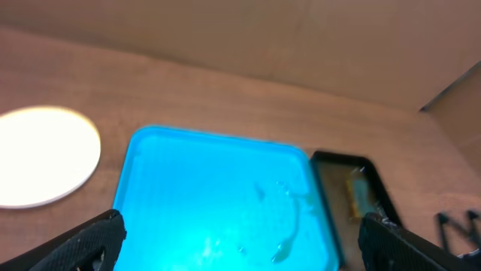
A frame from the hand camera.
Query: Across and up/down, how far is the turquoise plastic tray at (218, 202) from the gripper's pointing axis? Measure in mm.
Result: 46 to the left; 250 down
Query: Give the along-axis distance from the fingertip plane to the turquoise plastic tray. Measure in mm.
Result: 298
